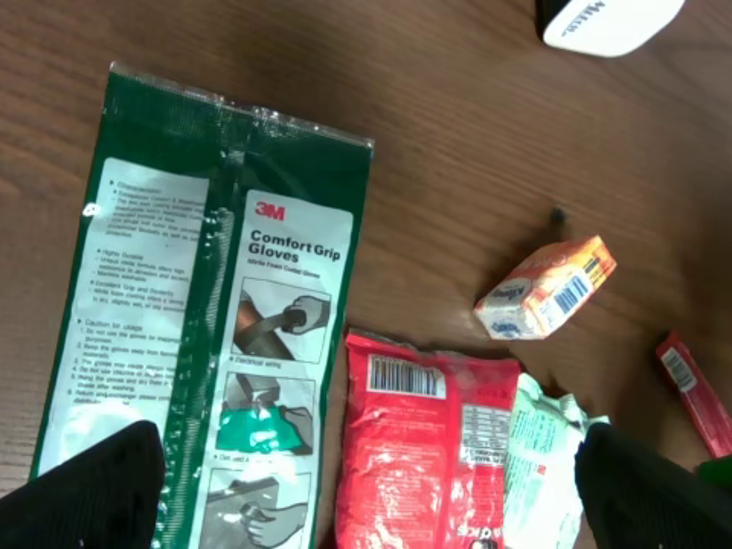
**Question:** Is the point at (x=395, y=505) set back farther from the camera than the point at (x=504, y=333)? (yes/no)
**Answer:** No

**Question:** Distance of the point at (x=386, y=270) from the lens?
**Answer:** 29.8 cm from the camera.

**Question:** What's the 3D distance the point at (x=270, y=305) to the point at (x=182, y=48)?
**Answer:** Around 14.8 cm, point to point.

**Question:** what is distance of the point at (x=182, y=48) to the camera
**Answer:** I'd estimate 26.6 cm.

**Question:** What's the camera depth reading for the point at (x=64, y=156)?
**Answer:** It's roughly 24.1 cm from the lens.

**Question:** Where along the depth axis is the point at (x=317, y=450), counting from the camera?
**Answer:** About 25.8 cm from the camera.

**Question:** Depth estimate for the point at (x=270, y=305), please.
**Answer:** 25.3 cm or so.

